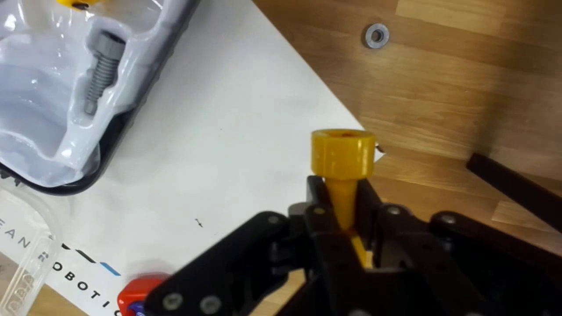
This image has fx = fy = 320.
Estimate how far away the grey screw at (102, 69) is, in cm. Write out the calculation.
Actual size ≈ 5.1 cm
Edges: (87, 113), (114, 34)
Size in pixels = √((114 - 87)² + (113 - 34)²) = 83 px
Depth = focal length · actual size / size in pixels = 320 · 5.1 / 83 = 19.7 cm
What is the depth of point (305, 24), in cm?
33.1
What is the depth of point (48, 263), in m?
0.307
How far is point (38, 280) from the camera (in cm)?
31.1
